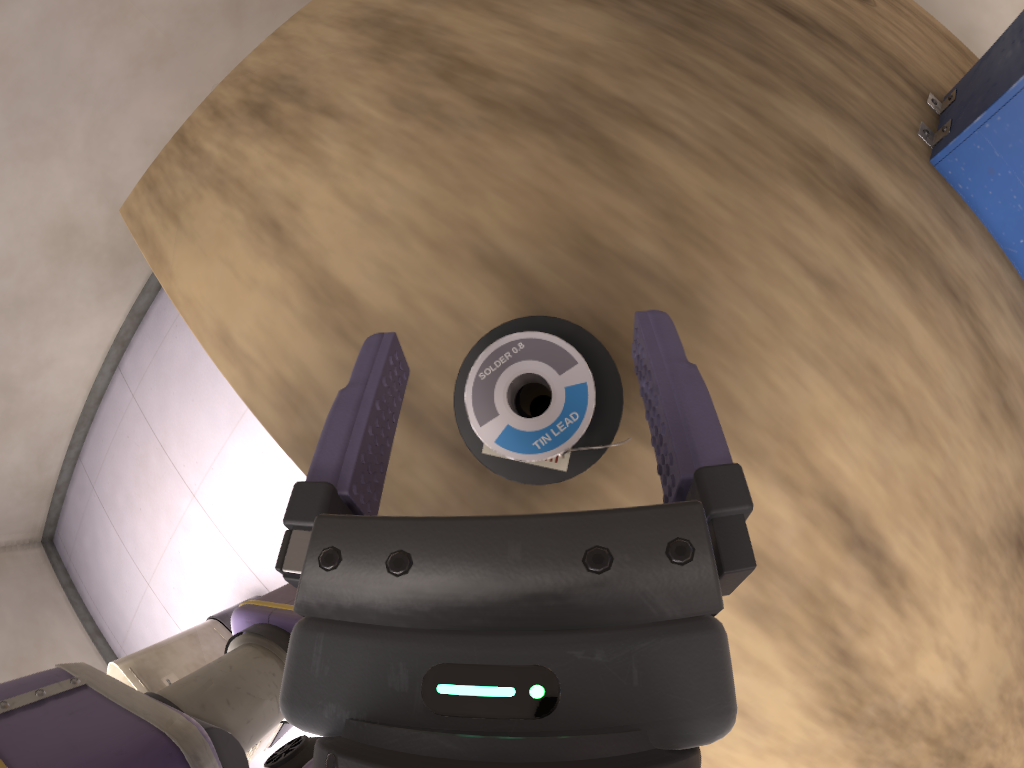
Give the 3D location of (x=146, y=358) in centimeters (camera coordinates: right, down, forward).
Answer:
(-160.2, -11.2, 147.7)

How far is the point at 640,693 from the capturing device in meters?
0.047

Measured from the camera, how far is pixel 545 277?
284 millimetres

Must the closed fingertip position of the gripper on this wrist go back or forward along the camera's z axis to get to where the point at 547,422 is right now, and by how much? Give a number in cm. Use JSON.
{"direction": "forward", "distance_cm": 4.2}

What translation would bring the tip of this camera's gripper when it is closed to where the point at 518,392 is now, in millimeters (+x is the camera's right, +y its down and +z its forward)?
(2, 17, 76)

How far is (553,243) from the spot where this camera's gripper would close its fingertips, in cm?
17.8

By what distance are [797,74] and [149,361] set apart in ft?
7.226

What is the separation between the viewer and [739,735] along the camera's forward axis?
0.745 ft

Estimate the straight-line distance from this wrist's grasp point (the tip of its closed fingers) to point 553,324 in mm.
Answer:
82

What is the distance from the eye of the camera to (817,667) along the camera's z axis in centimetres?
22.7

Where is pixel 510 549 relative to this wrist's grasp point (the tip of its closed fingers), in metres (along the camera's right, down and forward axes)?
(-0.001, 0.038, -0.064)

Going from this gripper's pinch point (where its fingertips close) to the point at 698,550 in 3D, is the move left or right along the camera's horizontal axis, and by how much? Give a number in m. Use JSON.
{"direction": "right", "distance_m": 0.028}

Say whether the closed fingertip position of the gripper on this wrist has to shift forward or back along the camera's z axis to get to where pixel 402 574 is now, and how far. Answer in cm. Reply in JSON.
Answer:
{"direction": "back", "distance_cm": 6.5}

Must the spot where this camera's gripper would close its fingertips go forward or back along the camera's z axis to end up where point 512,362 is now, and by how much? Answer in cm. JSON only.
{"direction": "forward", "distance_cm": 4.6}

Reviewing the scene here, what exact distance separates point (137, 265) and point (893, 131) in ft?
7.285

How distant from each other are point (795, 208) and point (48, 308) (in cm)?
214.9

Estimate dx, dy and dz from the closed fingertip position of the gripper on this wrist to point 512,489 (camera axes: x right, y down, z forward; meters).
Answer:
(-0.001, 0.078, 0.140)

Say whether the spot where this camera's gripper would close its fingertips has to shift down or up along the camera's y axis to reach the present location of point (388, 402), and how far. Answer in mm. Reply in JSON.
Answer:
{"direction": "down", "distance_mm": 18}

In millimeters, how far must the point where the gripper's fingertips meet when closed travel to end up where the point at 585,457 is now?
89

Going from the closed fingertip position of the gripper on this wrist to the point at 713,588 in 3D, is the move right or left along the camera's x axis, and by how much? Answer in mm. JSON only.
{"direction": "right", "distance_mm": 29}
